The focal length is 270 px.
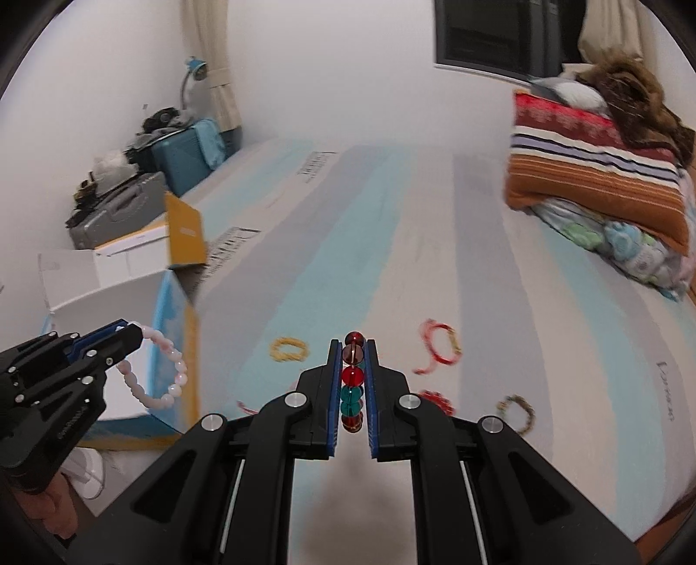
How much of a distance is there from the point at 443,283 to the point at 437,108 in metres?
0.866

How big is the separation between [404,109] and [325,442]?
119.4cm

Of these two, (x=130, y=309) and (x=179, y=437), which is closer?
(x=179, y=437)

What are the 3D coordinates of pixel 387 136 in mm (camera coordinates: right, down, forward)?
(137, -641, 1040)

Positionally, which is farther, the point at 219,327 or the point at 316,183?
the point at 316,183

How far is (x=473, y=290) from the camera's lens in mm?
459

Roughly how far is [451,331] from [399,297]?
108 millimetres

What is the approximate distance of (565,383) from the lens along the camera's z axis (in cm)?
29.3

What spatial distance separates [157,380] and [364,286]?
360mm

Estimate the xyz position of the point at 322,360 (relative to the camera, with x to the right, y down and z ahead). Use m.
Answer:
(-0.046, 0.106, 0.357)

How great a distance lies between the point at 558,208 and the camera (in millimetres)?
606

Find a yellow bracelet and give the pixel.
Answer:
[287, 349]

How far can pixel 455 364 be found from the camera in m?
0.343

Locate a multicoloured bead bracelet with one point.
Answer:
(352, 383)

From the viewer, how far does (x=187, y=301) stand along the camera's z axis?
374 mm

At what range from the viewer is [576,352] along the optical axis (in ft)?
1.085

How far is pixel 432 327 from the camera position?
39.4 cm

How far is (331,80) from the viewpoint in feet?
3.018

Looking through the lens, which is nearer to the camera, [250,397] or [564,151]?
[250,397]
